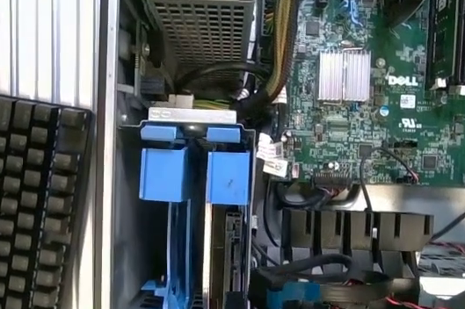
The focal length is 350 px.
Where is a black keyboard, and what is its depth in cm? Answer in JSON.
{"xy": [17, 155], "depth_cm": 30.6}
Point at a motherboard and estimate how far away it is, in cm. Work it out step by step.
Pixel: (366, 87)
Opposite edges: (392, 16), (392, 183)
Span in pixels = 183 − 16 = 167 px
Actual span ≈ 13.8 cm
Depth = focal length × actual span / span in pixels = 350 × 13.8 / 167 = 28.9 cm
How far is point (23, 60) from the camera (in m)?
0.337
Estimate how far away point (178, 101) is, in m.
0.229
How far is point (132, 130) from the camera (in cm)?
17.8
